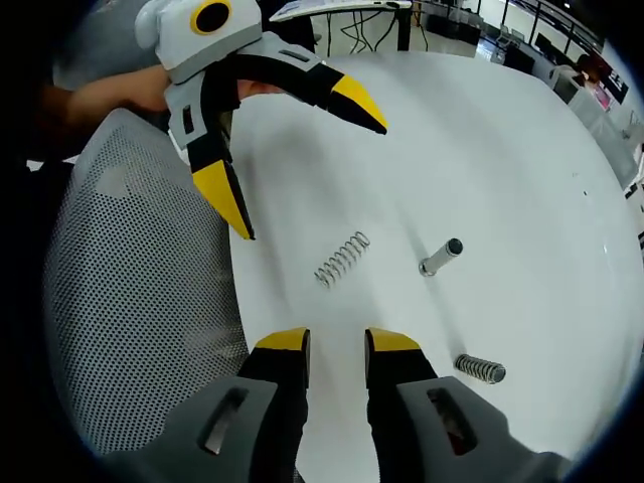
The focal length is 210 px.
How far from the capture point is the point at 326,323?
0.534 feet

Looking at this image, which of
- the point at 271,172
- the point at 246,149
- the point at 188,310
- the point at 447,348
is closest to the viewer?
the point at 447,348

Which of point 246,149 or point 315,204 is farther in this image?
point 246,149

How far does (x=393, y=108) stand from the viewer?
0.840ft

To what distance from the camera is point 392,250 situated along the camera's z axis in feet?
0.590

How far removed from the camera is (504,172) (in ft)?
0.654

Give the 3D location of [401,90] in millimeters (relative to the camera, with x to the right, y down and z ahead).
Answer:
(118, -243, 277)

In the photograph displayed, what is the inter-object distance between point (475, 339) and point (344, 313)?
0.399 feet

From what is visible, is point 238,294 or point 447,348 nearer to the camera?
point 447,348

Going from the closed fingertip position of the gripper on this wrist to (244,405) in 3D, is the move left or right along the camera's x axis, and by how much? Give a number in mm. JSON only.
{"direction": "left", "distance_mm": 31}

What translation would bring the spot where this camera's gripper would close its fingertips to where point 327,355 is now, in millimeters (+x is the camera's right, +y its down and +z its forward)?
(-6, 33, 27)

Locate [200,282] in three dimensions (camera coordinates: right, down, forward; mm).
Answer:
(-131, 46, 185)

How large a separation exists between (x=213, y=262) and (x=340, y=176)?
0.530 feet

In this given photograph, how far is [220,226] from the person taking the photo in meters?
0.221

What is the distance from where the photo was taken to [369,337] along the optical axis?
0.310 ft

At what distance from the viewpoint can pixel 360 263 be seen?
17.9cm

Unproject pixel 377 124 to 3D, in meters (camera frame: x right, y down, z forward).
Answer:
(0.032, -0.075, 0.125)

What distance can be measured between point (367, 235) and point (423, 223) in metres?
0.054

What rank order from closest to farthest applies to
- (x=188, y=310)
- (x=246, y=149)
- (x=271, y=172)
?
(x=188, y=310) < (x=271, y=172) < (x=246, y=149)

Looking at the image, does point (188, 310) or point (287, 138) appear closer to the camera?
point (188, 310)

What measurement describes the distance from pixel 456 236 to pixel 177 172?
0.984ft

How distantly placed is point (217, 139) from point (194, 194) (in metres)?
0.134

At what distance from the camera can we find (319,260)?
18.4 centimetres

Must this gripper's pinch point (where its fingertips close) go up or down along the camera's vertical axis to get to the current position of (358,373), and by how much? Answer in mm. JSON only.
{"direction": "down", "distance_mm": 47}

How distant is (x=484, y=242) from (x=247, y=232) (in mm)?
207

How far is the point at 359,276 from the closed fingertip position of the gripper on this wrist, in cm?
6.1

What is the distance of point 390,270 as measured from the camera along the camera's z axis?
0.174m
